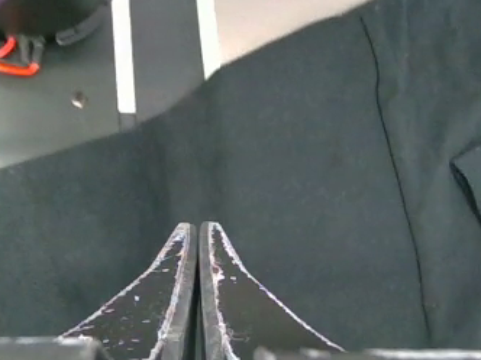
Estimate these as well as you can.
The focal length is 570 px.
Operator: Operator question: is the black cloth at pixel (439, 169) to the gripper's left in this view?
Robot: Nope.
Operator: How far is the black cloth at pixel (439, 169) from me, looking through this camera? Measure in centimeters. Roughly is fine. Digits only.
Robot: 28
